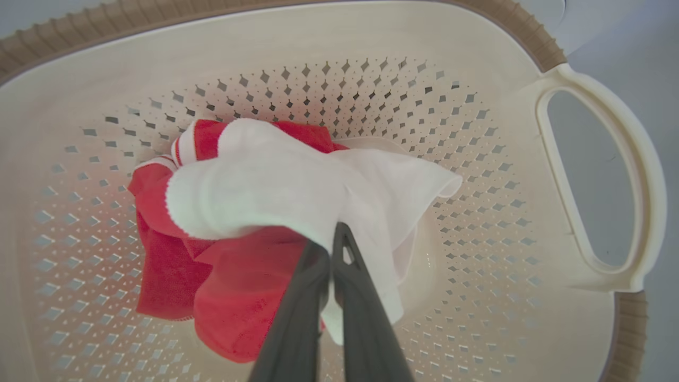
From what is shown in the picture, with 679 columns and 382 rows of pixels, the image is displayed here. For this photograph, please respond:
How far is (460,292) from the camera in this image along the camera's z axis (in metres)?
0.19

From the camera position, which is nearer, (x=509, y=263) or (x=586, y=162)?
(x=509, y=263)

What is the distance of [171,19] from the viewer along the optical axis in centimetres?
10.2

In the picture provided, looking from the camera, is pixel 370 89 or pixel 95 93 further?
pixel 370 89

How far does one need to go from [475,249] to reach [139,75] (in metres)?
0.23

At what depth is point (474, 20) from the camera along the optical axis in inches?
4.67

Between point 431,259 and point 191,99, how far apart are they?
0.693 ft

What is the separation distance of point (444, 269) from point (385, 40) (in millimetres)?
176

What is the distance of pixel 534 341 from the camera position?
0.14m

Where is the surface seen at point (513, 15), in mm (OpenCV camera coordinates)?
(78, -76, 110)

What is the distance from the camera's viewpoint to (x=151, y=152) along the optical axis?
0.522 ft

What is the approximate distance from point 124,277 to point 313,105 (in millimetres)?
174

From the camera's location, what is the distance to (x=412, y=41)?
5.27 inches

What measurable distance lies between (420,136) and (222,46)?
147 mm

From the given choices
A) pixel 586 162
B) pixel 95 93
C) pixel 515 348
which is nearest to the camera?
pixel 95 93

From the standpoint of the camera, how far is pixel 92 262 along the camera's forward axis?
0.15m

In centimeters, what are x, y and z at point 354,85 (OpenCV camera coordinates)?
(1.0, -6.4, 16.3)

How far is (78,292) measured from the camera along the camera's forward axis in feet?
0.45

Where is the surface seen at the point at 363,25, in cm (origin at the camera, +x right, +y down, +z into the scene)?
(1.2, -7.8, 12.3)

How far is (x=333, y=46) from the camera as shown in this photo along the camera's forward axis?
0.435 feet

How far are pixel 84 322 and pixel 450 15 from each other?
0.25 metres

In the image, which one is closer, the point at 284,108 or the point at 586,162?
the point at 284,108

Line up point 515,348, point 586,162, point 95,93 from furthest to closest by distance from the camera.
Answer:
1. point 586,162
2. point 515,348
3. point 95,93
